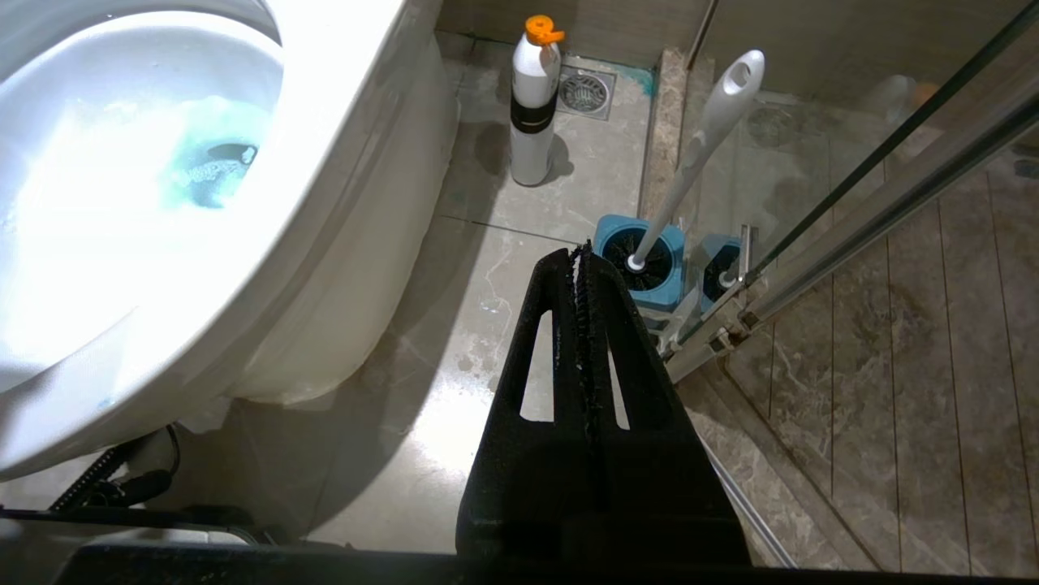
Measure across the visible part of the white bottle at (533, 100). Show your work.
True size: about 5.5 cm
Opposite edges: (512, 98), (555, 102)
Size in the image = sqrt((555 - 512)^2 + (102 - 98)^2) = 43 px
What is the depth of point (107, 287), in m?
0.448
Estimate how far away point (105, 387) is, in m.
0.283
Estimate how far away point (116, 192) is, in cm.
49.0
